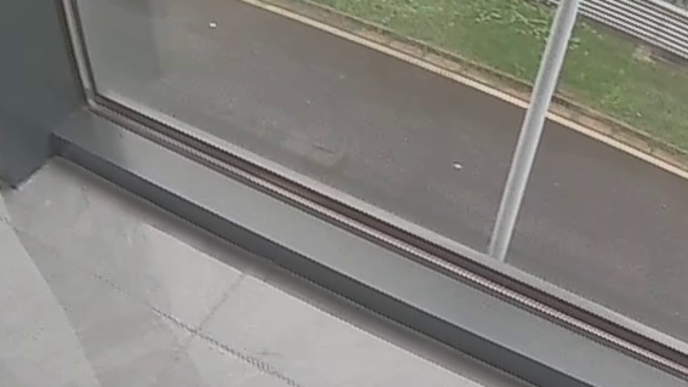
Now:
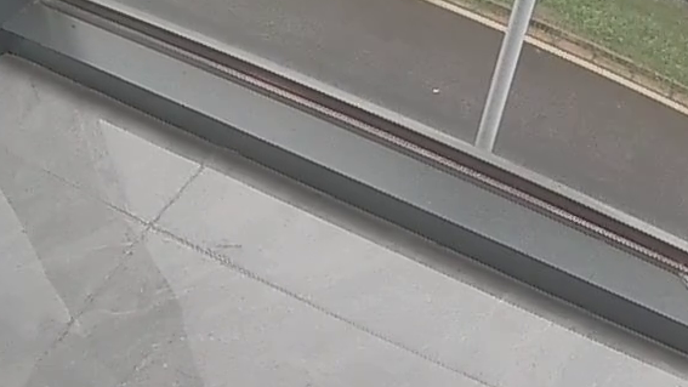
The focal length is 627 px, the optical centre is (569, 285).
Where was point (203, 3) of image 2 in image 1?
[242, 121]
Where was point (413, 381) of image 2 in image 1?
out of view
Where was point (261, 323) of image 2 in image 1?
out of view
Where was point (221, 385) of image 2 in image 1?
out of view
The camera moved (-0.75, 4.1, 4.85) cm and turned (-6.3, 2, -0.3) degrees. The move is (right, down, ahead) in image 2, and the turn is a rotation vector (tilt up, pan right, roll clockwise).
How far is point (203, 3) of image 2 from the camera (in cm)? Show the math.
In image 1: (242, 121)
Lens distortion: too large to triangulate
Depth by eye ≈ 59.7 cm
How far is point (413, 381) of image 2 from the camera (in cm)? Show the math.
In image 1: out of view, so can't triangulate
Depth by eye ≈ 57.4 cm
